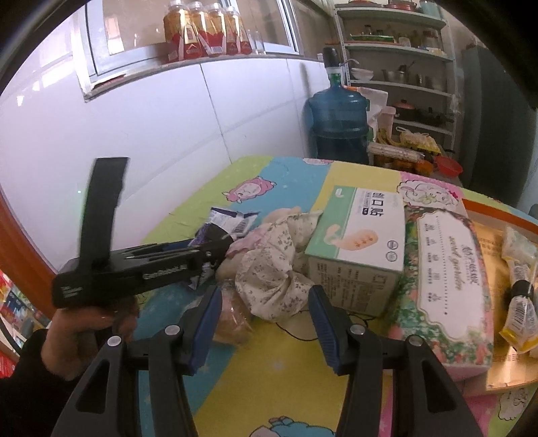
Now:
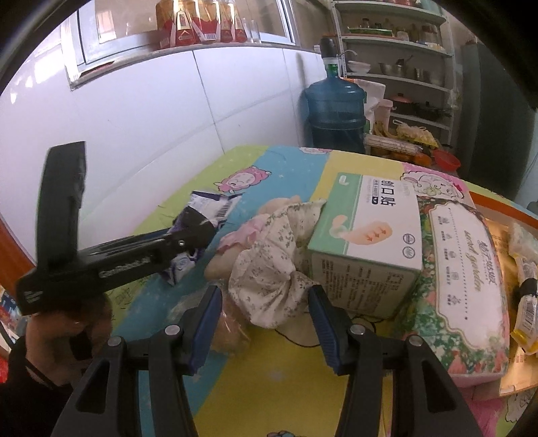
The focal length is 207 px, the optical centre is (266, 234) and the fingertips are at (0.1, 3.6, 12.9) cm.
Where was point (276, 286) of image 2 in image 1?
[275, 283]
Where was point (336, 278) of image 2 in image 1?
[329, 279]
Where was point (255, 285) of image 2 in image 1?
[257, 281]
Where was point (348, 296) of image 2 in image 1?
[341, 295]
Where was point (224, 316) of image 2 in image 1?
[231, 311]
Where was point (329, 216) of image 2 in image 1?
[324, 225]
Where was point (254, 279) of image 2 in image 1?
[256, 275]
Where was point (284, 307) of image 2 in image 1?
[280, 302]
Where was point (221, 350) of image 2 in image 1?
[228, 341]
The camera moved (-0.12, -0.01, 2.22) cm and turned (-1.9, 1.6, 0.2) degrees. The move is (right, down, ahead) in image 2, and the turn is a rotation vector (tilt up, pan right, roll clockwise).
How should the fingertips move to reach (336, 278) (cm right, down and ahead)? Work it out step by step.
Same point in image 1: (329, 279)
Lens distortion: too large to triangulate
Depth by eye: about 11.7 cm
Right of the camera: about 4.2 cm
Down from the camera: about 2.6 cm
From the fingertips = (right, down, depth) - fingertips = (4.2, 2.6, 11.7) - (0.1, 3.6, 12.9) = (4.1, -1.0, -1.2) cm
Between the fingers? maybe
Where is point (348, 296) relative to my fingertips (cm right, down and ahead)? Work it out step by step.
Same point in image 1: (341, 295)
Lens distortion: small
Without the rotation = (341, 295) rotated by (1.9, -1.6, -0.2) degrees = (334, 287)
Disparity in x = 334 - 348 = -14 px
Pixels from centre = 334 - 266 = 68 px
Depth = (focal length * move right - pixels from centre * move ahead) / disparity = (207 * (-0.12) - 68 * 2.22) / (-14) = (-24.84 - 150.96) / (-14) = -175.8 / (-14) = 12.6 cm
Right of the camera: about 5.5 cm
Down from the camera: about 4.1 cm
From the fingertips = (right, down, depth) - fingertips = (5.5, 4.1, 12.6) - (0.1, 3.6, 12.9) = (5.4, 0.5, -0.3) cm
Between the fingers? no
